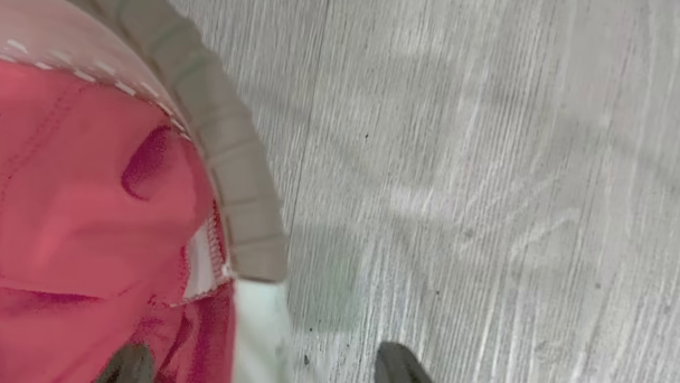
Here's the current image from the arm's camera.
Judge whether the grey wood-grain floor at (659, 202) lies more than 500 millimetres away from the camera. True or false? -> false
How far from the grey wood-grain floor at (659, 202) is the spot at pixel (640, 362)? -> 68 millimetres
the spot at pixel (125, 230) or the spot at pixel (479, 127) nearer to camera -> the spot at pixel (125, 230)
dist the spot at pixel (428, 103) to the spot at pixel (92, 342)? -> 166 millimetres
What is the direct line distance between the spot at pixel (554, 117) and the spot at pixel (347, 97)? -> 85 millimetres
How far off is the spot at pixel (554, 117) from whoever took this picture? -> 247 millimetres
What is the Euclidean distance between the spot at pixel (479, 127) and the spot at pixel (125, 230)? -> 159 millimetres
